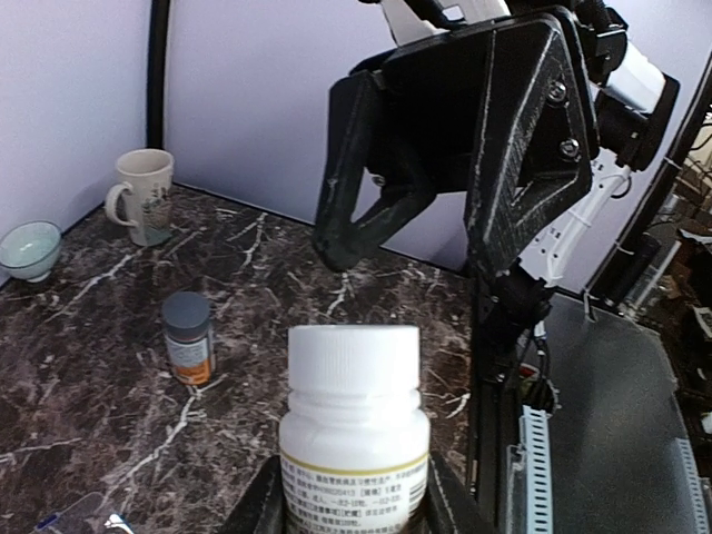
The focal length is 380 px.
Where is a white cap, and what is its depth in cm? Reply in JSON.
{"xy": [342, 361], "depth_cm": 6.9}
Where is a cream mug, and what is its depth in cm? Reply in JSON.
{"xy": [154, 172], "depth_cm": 49.2}
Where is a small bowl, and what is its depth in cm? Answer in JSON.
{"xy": [30, 247], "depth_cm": 45.4}
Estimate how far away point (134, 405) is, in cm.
36.9
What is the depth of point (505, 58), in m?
0.095
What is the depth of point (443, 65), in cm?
12.4
